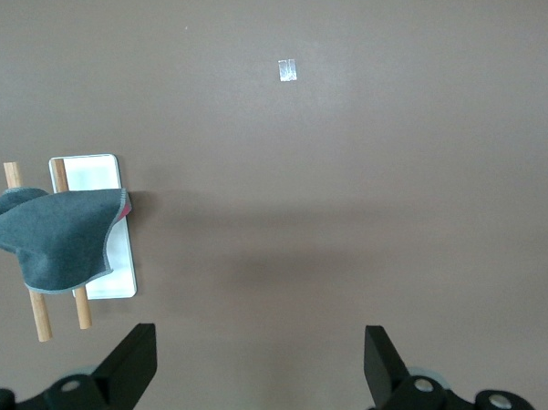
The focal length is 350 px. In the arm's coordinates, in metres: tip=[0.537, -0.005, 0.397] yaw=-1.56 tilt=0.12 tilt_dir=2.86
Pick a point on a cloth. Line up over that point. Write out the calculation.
Cloth: at (57, 232)
Spot straight below the gripper: (286, 185)
Gap right in the picture ≈ -0.282 m
Gap up in the picture ≈ -0.031 m
Picture right, in the arm's axes = (cos(yaw), sin(yaw)) = (cos(-1.56), sin(-1.56)) = (0.011, -1.000)
Picture up, in the arm's axes = (-sin(yaw), cos(yaw)) = (1.000, 0.011)
Move = gap right × picture right + gap up × picture up = -0.282 × (0.011, -1.000) + (-0.031) × (1.000, 0.011) = (-0.034, 0.282) m
Target = tip + move = (0.537, -0.005) + (-0.034, 0.282) = (0.503, 0.277) m
Length of the move = √((-0.034)² + 0.282²) = 0.284 m
Already lined up (within 0.02 m)? 0.284 ≥ 0.02, so no
